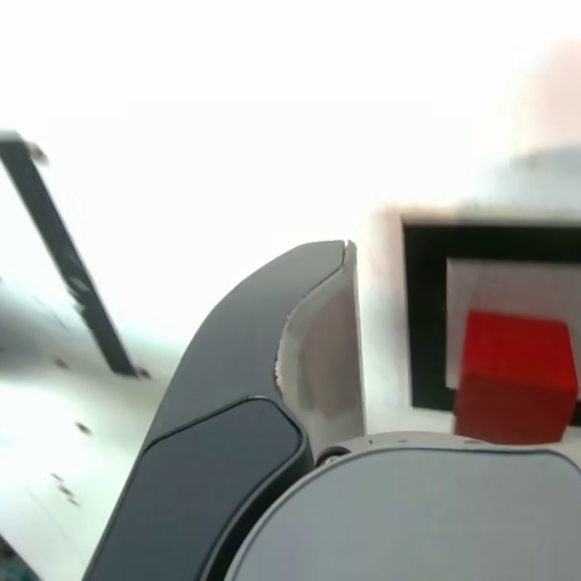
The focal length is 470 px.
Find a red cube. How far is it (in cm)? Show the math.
Location: (517, 396)
Opposite edges: (460, 373), (578, 388)
Size in the image = √((578 − 460)² + (388 − 373)²) = 119 px
Physical size ≈ 4.1 cm
Distance from the camera = focal length × physical size / size in the image = 470 × 4.1 / 119 = 16.2 cm
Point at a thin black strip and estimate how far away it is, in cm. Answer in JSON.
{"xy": [11, 148], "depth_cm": 21.8}
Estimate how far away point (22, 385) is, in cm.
33.4
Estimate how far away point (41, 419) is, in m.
0.355
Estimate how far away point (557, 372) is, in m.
0.172
